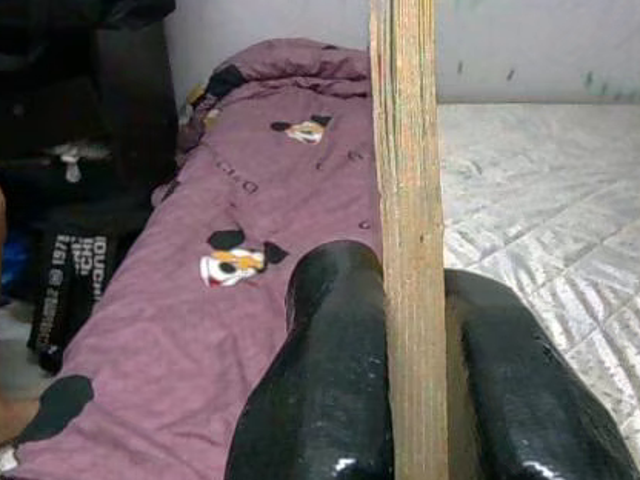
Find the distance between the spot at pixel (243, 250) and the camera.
Close to 87.1 cm.
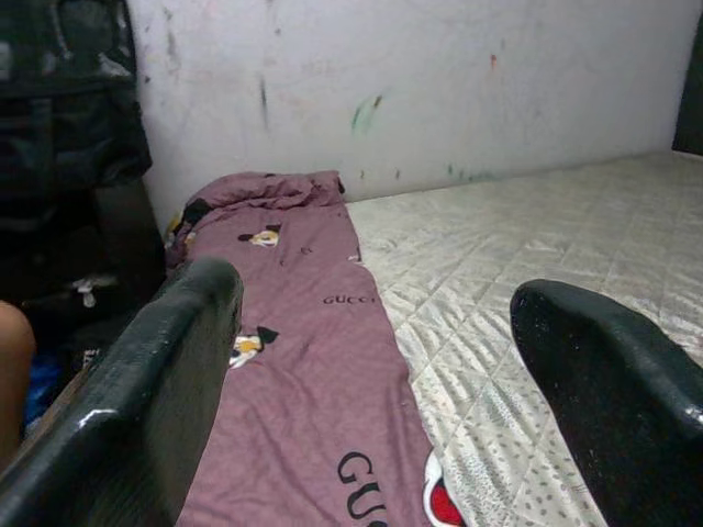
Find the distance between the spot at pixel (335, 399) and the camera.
Close to 63.2 cm.
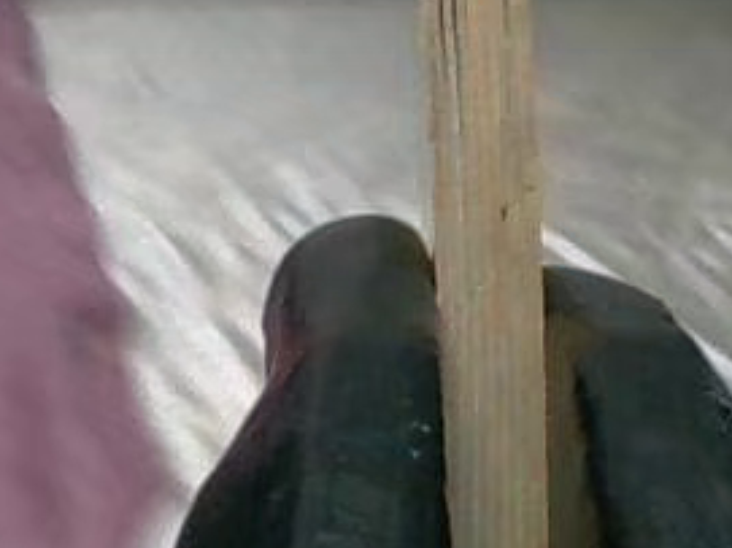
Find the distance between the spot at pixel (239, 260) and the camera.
Close to 60.5 cm.
